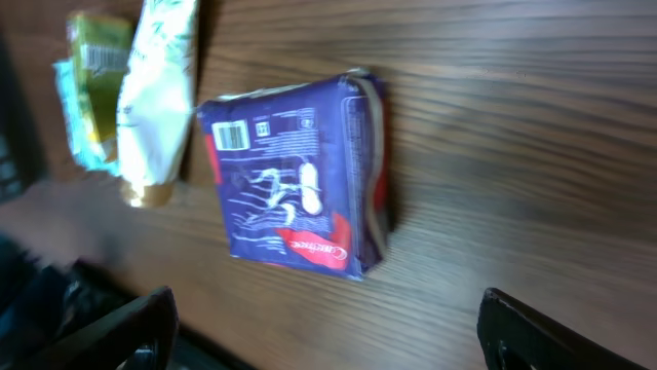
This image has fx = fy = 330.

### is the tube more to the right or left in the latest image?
Left.

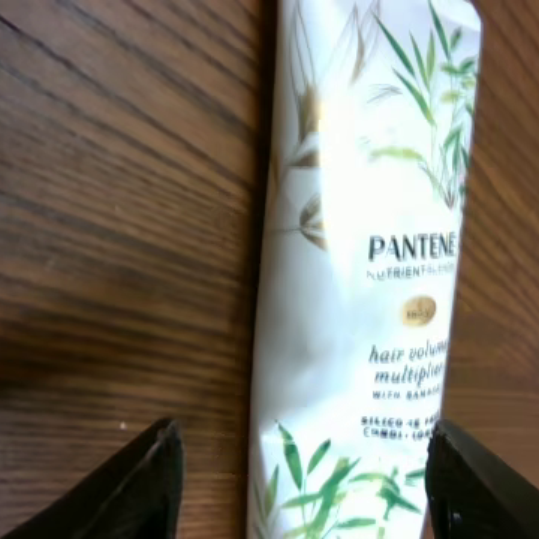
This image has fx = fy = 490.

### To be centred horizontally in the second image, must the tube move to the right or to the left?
Left.

